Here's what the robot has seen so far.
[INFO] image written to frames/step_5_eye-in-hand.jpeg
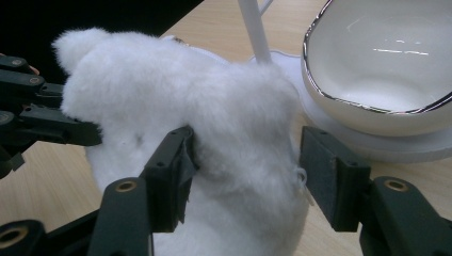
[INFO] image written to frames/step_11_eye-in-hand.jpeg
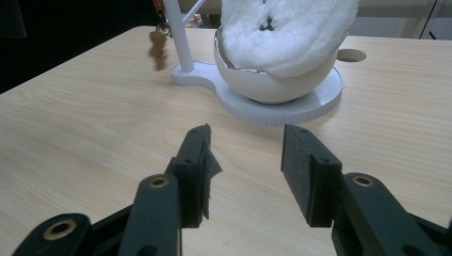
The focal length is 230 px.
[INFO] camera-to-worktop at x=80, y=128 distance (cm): 31.1
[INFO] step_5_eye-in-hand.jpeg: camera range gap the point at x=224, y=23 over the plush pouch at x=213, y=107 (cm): 35.3
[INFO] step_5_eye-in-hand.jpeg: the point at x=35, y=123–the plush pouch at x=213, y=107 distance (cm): 10.4
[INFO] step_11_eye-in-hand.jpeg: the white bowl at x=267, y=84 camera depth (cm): 22.6
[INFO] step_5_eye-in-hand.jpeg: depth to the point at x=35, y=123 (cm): 12.9
